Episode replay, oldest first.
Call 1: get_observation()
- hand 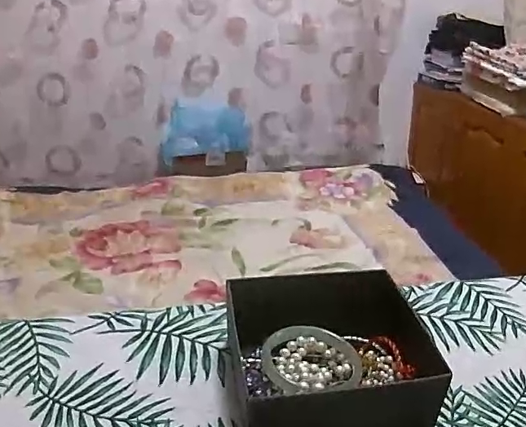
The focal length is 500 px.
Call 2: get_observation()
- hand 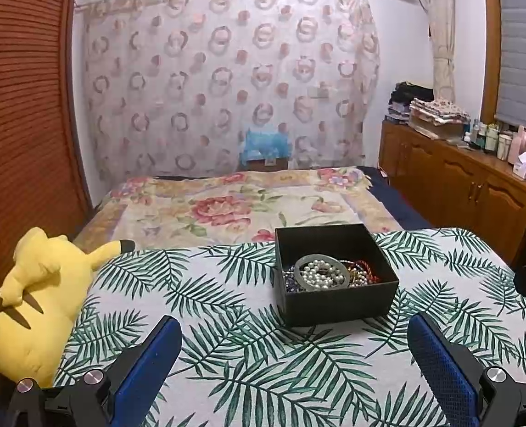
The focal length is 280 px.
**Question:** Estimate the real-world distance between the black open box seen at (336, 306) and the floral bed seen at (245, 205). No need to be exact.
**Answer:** 1.0m

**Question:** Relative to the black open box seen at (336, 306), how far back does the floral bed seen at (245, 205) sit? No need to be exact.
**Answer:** 1.0m

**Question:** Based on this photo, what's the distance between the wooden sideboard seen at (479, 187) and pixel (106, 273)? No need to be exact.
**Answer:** 1.6m

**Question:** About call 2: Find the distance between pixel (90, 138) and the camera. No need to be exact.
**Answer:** 1.9m

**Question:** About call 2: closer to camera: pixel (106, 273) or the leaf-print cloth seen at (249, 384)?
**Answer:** The leaf-print cloth seen at (249, 384)

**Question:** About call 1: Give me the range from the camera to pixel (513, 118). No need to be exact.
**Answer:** 1.6m

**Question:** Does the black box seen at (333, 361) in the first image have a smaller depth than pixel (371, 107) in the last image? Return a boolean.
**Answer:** True

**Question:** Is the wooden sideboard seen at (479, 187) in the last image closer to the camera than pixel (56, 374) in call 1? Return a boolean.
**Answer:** False

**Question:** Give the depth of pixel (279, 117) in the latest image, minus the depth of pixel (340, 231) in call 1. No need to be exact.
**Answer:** 0.8m

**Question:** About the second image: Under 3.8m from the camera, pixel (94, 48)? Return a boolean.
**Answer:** True

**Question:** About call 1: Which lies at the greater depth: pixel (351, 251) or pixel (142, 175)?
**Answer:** Pixel (142, 175)

